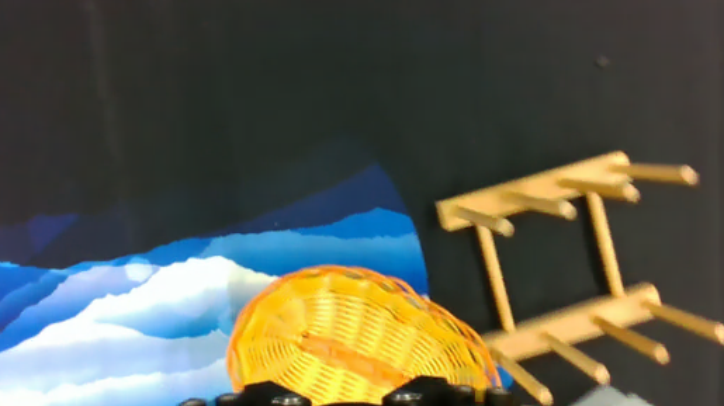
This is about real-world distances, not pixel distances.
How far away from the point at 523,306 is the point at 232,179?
256 mm

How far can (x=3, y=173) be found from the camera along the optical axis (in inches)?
17.84

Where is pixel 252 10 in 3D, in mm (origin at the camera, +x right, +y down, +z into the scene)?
(-82, -143, 477)

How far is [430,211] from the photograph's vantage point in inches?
19.90

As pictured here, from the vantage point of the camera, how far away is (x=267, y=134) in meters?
0.482

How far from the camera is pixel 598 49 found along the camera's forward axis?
0.521m

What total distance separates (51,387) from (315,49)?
0.320 meters

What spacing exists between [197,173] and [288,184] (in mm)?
69

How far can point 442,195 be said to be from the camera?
0.507 m

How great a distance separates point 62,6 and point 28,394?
28.3 centimetres

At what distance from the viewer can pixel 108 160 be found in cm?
46.5

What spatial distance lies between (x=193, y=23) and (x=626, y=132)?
0.353 metres

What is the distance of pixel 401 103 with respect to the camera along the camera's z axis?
0.497 m

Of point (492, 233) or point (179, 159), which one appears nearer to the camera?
point (179, 159)

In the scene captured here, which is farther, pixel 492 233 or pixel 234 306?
pixel 492 233

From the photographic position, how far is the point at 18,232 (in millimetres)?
456

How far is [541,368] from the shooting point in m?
0.529

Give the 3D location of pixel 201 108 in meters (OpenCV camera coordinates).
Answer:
(-0.119, -0.070, 0.474)

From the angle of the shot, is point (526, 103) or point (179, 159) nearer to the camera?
point (179, 159)

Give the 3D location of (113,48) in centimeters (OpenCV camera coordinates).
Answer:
(-18.0, -11.2, 46.2)

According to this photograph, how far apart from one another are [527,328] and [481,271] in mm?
57
